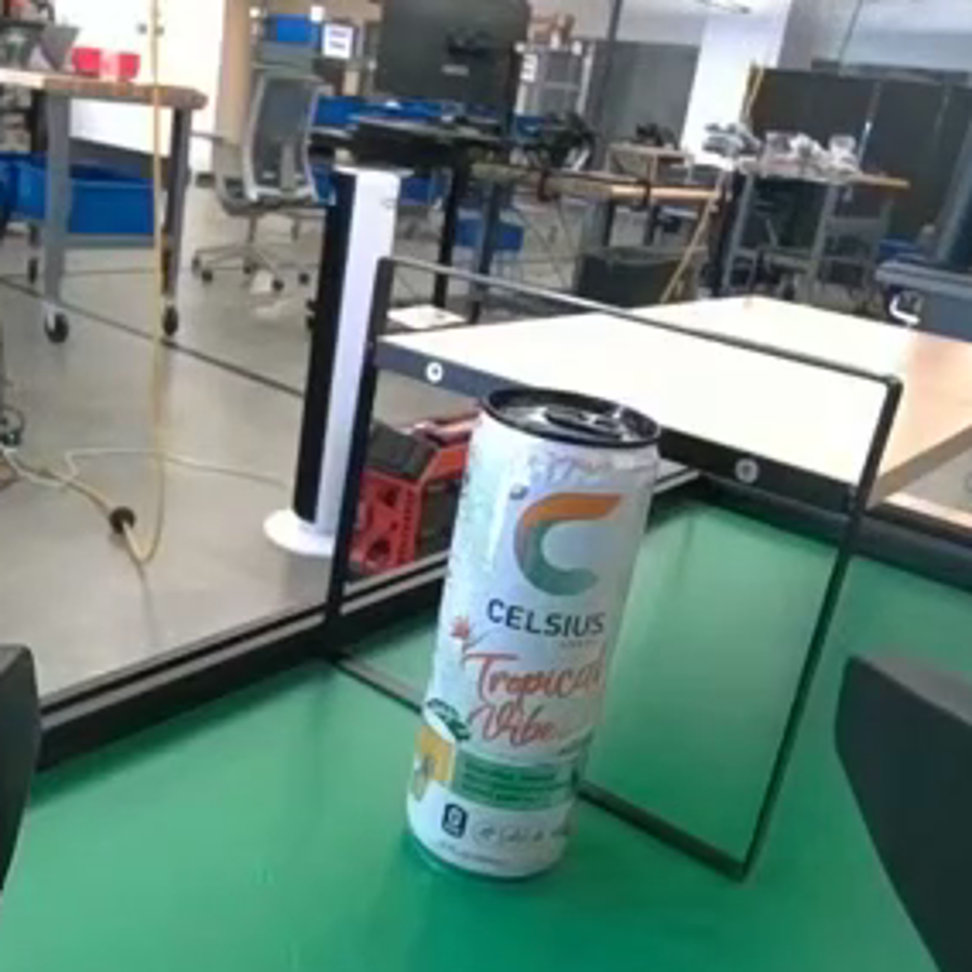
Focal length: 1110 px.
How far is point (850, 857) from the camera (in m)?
0.403
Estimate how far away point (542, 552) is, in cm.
32.3
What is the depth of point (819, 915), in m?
0.370
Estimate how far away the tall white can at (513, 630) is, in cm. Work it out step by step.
Real size ≈ 5.5 cm
Edge pixels: (440, 615), (614, 652)
Size in pixels = √((614 − 440)² + (652 − 615)²) = 178 px
Depth = focal length × real size ÷ size in pixels = 1110 × 5.5 ÷ 178 = 34.3 cm
